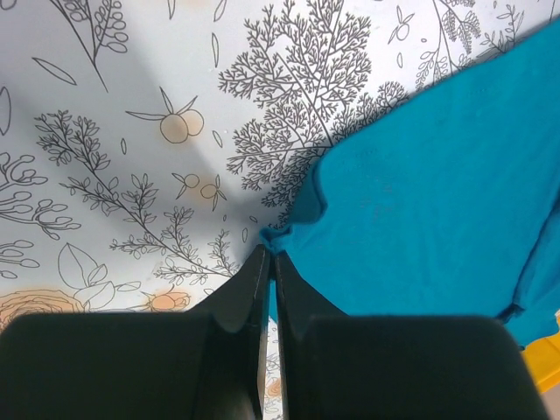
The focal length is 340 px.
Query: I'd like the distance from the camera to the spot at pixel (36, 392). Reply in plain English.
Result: The camera sees the spot at pixel (36, 392) at a depth of 1.1 inches.
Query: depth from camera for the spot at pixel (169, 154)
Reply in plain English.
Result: In camera coordinates, the spot at pixel (169, 154) has a depth of 4.8 inches.
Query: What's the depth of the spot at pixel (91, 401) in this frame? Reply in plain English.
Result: Relative to the camera, the spot at pixel (91, 401) sits at a depth of 1.1 inches.
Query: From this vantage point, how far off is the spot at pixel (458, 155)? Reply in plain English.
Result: The estimated depth of the spot at pixel (458, 155) from the camera is 7.4 inches.
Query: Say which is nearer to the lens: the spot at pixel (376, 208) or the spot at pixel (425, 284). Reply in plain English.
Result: Of the spot at pixel (376, 208) and the spot at pixel (425, 284), nearest the camera position is the spot at pixel (376, 208).
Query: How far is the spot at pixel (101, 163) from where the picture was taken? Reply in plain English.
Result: Relative to the camera, the spot at pixel (101, 163) sits at a depth of 4.5 inches.
